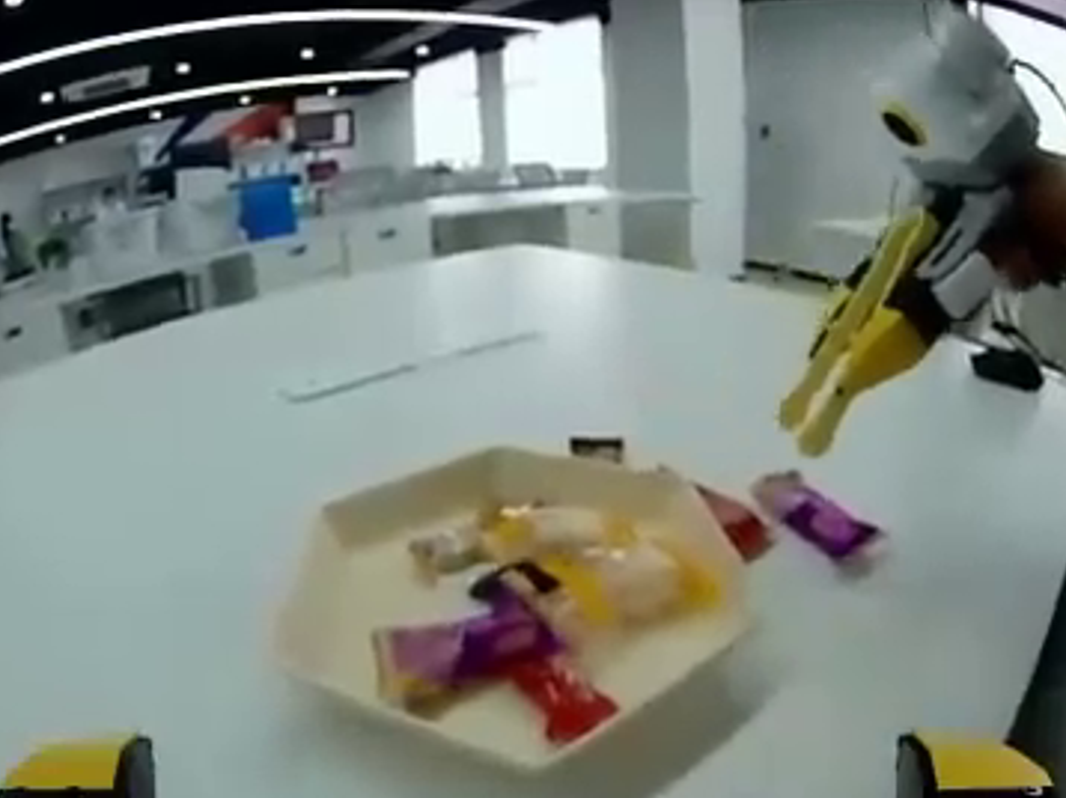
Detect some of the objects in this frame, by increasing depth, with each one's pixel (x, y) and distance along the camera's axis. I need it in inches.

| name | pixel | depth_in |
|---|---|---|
| red candy wrapper | [573, 707] | 8.7 |
| purple candy wrapper | [415, 662] | 9.2 |
| yellow candy wrapper | [641, 582] | 10.5 |
| yellow candy wrapper | [513, 534] | 12.2 |
| beige hexagonal tray | [355, 576] | 12.3 |
| red candy wrapper | [739, 522] | 13.0 |
| purple candy wrapper | [787, 498] | 13.7 |
| blue box | [266, 206] | 89.7 |
| computer monitor | [314, 129] | 187.9 |

